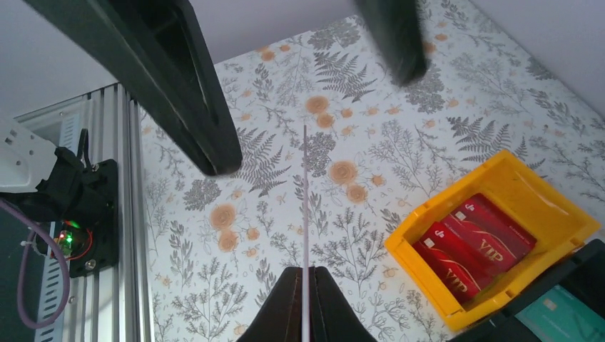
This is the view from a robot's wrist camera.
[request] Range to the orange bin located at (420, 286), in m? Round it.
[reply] Looks like 0.35 m.
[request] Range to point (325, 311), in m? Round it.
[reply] Looks like 0.06 m.
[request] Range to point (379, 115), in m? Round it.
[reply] Looks like 0.51 m.
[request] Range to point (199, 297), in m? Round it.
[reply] Looks like 0.41 m.
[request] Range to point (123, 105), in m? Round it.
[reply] Looks like 0.63 m.
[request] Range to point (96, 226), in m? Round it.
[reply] Looks like 0.47 m.
